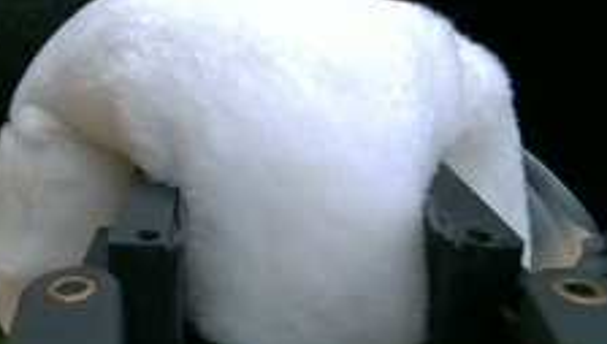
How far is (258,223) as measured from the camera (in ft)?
0.266

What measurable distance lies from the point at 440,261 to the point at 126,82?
0.050 m

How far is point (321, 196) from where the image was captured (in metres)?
0.080

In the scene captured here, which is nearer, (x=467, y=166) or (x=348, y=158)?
(x=348, y=158)

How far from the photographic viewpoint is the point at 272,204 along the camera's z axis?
81mm

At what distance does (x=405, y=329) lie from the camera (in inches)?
3.39

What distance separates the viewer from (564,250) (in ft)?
0.853

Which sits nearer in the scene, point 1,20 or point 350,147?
point 350,147

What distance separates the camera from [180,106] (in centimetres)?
8.0

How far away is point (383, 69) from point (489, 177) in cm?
3.5

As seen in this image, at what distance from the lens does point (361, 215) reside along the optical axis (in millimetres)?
82

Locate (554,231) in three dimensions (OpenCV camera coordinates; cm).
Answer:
(10.5, 2.6, 26.4)

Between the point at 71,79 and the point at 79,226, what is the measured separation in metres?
0.025

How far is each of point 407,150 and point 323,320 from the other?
0.027 meters

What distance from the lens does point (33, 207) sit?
94 mm

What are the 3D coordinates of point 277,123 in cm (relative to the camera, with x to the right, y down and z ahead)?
(-0.4, -0.6, 7.9)

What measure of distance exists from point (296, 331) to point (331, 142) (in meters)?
0.027

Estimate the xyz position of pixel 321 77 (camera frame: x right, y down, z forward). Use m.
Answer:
(0.002, -0.013, 0.081)

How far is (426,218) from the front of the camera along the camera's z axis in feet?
0.285
